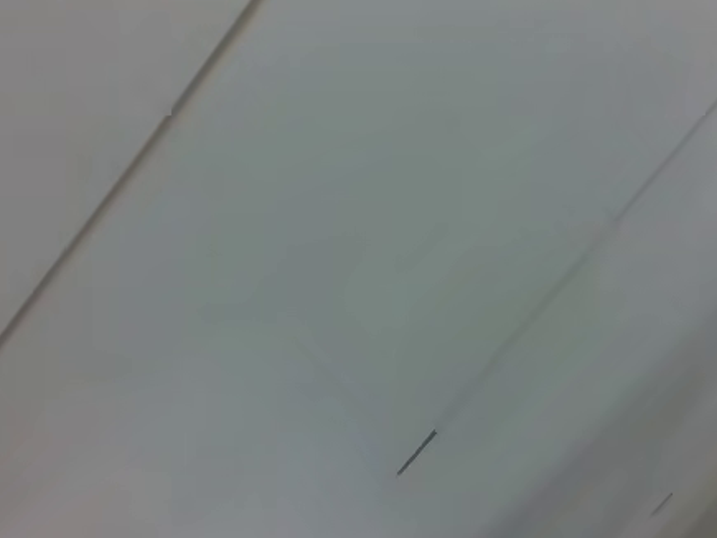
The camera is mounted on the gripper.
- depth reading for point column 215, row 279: 44 cm
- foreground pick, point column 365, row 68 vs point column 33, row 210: Point column 33, row 210
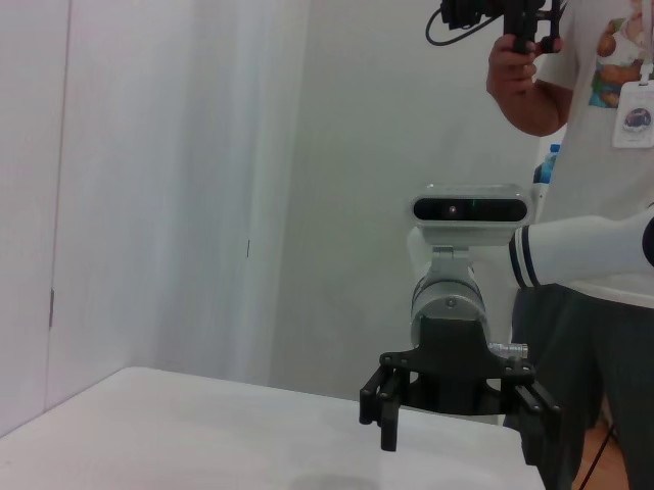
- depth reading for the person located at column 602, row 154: 92 cm
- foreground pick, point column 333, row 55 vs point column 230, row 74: Point column 230, row 74
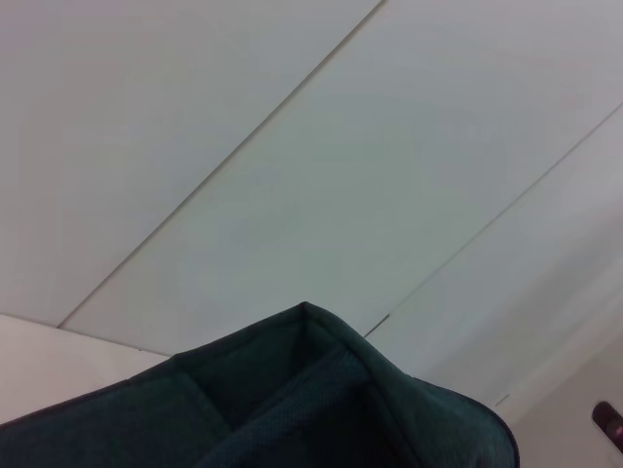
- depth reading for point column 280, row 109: 41 cm
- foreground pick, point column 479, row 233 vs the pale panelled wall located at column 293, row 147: The pale panelled wall located at column 293, row 147
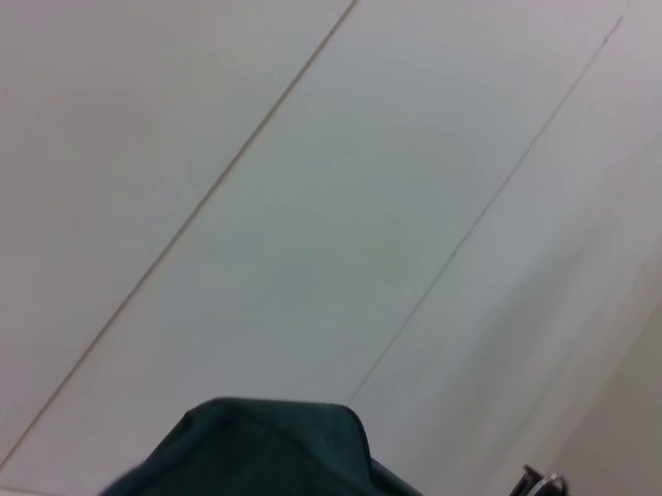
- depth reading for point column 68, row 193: 41 cm
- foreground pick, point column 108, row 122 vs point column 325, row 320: Point column 108, row 122
